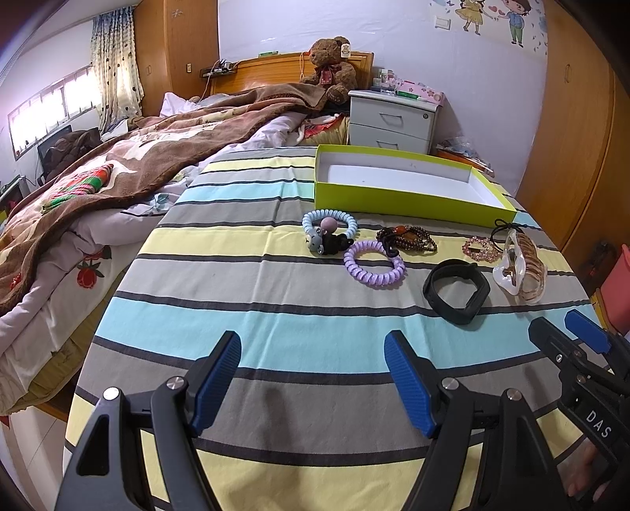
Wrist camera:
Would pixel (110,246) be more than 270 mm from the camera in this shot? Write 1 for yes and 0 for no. 1
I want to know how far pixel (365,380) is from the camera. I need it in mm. 135 mm
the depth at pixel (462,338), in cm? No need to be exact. 15 cm
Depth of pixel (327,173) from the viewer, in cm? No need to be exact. 33 cm
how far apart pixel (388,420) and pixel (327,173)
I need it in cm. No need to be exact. 31 cm
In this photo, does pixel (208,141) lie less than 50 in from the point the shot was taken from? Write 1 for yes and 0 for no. 1
